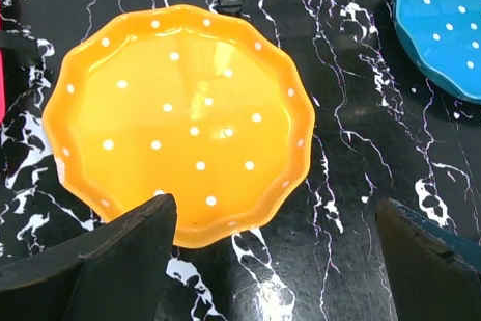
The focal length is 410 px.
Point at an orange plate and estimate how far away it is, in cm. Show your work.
Location: (181, 134)
Edges: (57, 82), (309, 166)
Size in pixels = √((309 − 57)² + (166 − 82)²) = 266 px
Actual size ≈ 19.3 cm
Distance from the camera = focal length × actual size ÷ size in pixels = 410 × 19.3 ÷ 266 = 29.7 cm
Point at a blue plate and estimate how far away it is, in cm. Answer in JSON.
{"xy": [477, 30], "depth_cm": 42.3}
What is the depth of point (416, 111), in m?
0.380
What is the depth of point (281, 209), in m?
0.318
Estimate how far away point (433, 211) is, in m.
0.349
